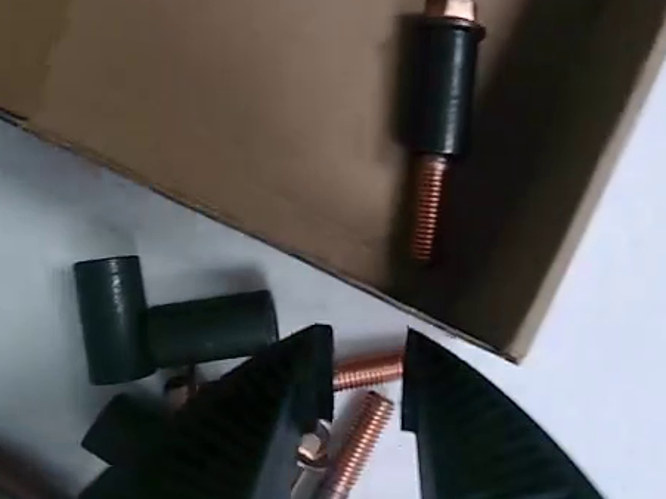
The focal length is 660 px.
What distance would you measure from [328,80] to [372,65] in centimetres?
1.4

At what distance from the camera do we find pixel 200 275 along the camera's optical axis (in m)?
0.195

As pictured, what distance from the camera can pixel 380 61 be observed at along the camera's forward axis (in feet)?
0.649

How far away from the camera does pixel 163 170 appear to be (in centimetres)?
19.6

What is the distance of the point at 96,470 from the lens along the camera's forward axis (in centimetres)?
19.2

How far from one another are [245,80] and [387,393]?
101mm

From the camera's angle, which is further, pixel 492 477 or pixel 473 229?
pixel 473 229

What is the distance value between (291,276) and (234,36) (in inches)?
2.86

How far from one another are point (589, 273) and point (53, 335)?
0.516 feet

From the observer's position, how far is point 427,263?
19.4 cm

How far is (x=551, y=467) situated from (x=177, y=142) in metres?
0.142

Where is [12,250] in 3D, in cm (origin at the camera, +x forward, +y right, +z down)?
(19.3, -8.9, 0.0)

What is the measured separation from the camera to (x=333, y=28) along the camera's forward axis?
7.81 inches

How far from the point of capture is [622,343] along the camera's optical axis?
198 mm

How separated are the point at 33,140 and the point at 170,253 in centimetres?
4.9

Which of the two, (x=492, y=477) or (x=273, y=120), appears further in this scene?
(x=273, y=120)

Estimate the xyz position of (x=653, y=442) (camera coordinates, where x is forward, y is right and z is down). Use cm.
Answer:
(19.7, 9.7, 5.8)

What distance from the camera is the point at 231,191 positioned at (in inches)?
7.71

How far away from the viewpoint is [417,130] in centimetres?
18.9

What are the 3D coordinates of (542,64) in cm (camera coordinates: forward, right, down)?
(19.8, 6.3, -5.6)
